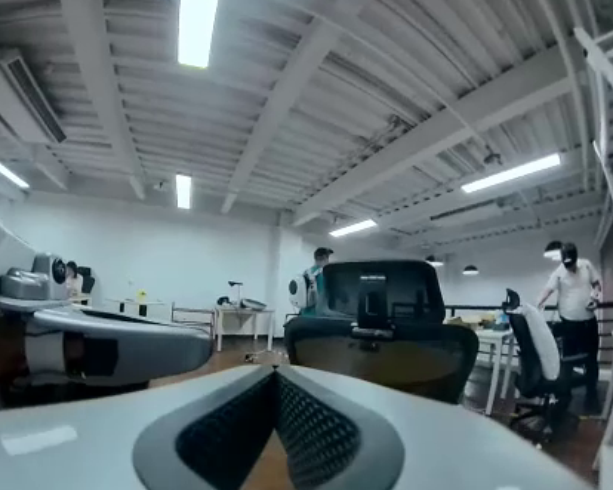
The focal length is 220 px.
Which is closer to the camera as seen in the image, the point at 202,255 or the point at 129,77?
the point at 129,77

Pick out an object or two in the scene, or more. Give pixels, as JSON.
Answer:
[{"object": "chair", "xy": [387, 326]}]

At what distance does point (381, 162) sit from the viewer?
289.9cm

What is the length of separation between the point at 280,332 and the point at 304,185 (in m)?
3.063

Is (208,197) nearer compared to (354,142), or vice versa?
(354,142)

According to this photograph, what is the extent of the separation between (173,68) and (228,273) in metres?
3.578

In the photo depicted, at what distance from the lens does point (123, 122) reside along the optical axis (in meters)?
2.019

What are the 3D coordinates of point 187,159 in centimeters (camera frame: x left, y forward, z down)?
(183.3, 308.7, -137.0)

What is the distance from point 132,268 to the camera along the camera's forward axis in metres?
3.411

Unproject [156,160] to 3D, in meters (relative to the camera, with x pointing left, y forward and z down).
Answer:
(2.395, 3.031, -1.403)

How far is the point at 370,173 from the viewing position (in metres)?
3.063

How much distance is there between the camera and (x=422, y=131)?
7.652ft

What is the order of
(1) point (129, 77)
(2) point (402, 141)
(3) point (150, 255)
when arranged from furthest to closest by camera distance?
(3) point (150, 255), (2) point (402, 141), (1) point (129, 77)

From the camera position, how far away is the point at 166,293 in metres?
3.662

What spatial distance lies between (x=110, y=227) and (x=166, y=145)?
208.5cm

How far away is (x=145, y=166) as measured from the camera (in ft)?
10.346

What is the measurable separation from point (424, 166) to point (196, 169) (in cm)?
366.8

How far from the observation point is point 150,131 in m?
2.372
